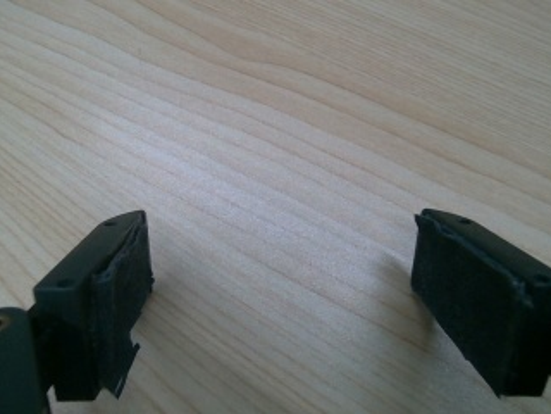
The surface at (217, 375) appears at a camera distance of 9.3cm.
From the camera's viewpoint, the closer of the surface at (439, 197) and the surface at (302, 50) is the surface at (439, 197).
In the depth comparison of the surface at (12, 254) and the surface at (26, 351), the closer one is the surface at (26, 351).
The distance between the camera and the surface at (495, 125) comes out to 14.1cm.
